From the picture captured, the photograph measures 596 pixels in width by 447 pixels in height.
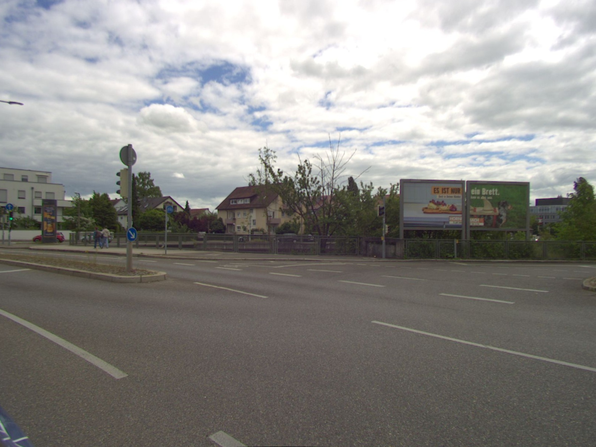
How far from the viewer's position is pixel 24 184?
65101 mm

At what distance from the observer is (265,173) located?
21.6 m

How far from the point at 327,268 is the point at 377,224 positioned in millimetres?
9023

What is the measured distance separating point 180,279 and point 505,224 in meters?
19.4

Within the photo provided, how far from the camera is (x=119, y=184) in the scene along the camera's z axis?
11.0 meters

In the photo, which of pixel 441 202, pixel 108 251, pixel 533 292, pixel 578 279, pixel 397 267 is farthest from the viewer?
pixel 108 251

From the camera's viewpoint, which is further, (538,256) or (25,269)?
(538,256)

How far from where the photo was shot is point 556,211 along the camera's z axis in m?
25.0

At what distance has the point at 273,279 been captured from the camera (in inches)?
444

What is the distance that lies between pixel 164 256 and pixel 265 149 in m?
8.30

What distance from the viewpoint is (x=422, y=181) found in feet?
70.4

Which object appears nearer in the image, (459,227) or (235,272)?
(235,272)

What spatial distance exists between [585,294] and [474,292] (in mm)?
2672

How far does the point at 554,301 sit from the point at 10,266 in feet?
61.1

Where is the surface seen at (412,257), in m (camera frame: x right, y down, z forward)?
(6.34, 1.83, 20.96)

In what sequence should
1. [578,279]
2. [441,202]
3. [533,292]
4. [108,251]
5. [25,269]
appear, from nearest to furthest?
[533,292] → [578,279] → [25,269] → [441,202] → [108,251]

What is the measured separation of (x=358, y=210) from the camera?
72.8ft

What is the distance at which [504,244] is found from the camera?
21.9 meters

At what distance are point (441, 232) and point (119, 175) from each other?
1909 centimetres

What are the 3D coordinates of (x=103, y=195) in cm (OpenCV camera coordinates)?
(-3832, -535, 7175)

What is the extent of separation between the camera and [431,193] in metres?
21.6

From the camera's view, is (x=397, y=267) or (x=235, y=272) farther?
(x=397, y=267)

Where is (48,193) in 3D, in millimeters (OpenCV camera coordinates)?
(-46783, -5533, 67951)
